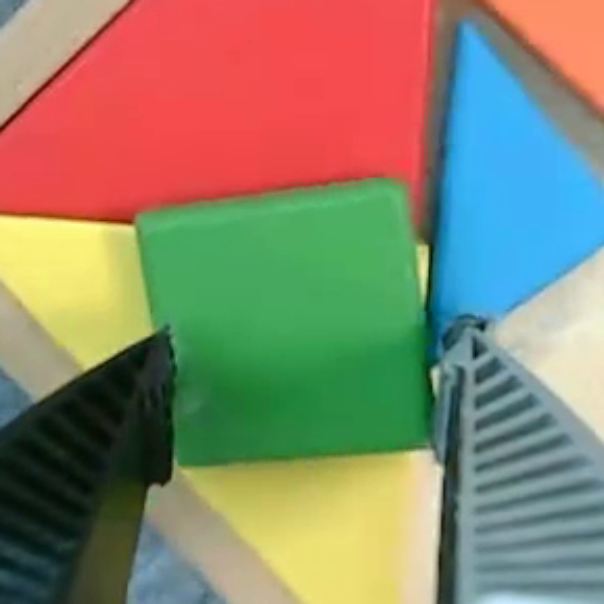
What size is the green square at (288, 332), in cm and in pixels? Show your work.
True size: about 3.5 cm
Opposite edges: (270, 196), (305, 457)
Size in the image = sqrt((305 - 270)^2 + (457 - 196)^2) = 263 px
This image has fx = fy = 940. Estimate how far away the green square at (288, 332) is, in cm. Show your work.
Distance = focal length * true size / size in the image = 940 * 3.5 / 263 = 12.5 cm
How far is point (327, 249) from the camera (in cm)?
11.7
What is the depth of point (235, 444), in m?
0.126
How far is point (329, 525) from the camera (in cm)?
13.4
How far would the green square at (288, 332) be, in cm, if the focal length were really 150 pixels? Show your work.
Distance = focal length * true size / size in the image = 150 * 3.5 / 263 = 2.0 cm
